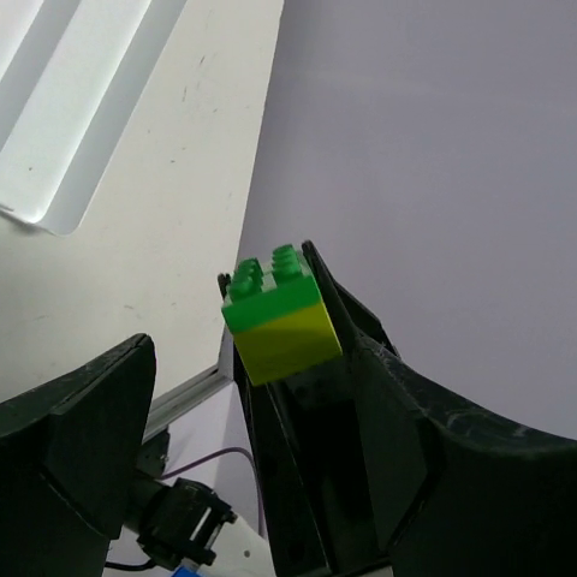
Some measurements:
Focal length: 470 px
What horizontal direction, left or right, takes the green brick located at (262,293) to the white tray located at (17,93) in this picture?
=> left
In image coordinates, must the green brick located at (262,293) move up or down to reach the white tray located at (17,93)?
=> up
Is the white tray located at (17,93) a place that the green brick located at (262,293) reaches by moving closer to the camera or farther from the camera?
=> farther
Is the width of the yellow-green lego located at (275,315) larger than 10mm? (Y/N)
=> Y
Look at the yellow-green lego located at (275,315). Is the white tray located at (17,93) farther from the camera than that, or closer?
=> farther
To get to the yellow-green lego located at (275,315), must the white tray located at (17,93) move right or left in the picture?
=> right
